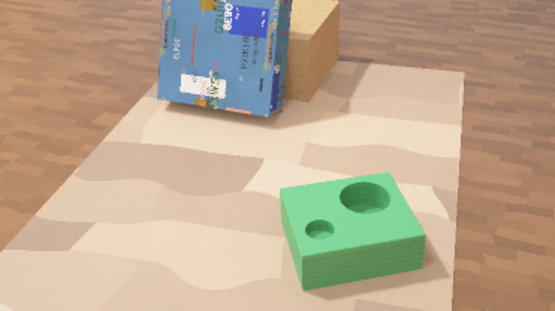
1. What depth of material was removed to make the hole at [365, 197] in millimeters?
roughly 19 mm
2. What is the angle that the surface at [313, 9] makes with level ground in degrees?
roughly 0 deg
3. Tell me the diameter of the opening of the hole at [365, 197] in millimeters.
roughly 33 mm
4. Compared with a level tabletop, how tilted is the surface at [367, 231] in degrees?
roughly 0 deg
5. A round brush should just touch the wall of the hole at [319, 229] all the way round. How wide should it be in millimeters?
roughly 18 mm
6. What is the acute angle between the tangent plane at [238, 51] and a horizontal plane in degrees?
roughly 69 deg
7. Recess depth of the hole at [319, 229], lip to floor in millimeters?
roughly 8 mm
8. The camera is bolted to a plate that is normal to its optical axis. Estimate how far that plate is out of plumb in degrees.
roughly 34 deg
